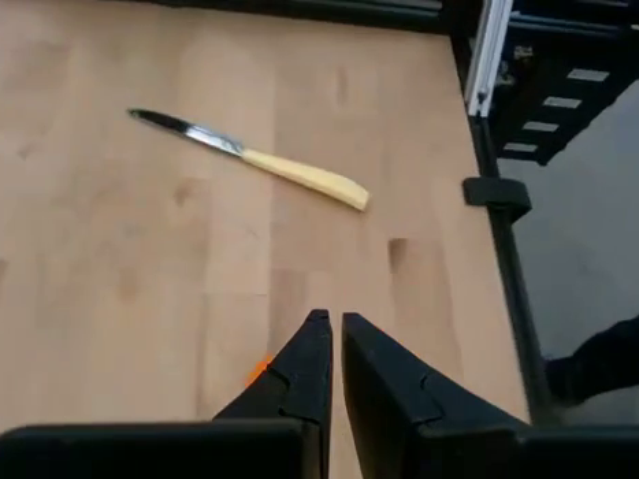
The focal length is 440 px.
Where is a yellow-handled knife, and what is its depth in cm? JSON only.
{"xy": [320, 179], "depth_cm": 35.6}
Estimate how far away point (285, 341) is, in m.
0.310
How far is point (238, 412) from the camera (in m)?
0.061
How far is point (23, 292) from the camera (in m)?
0.303
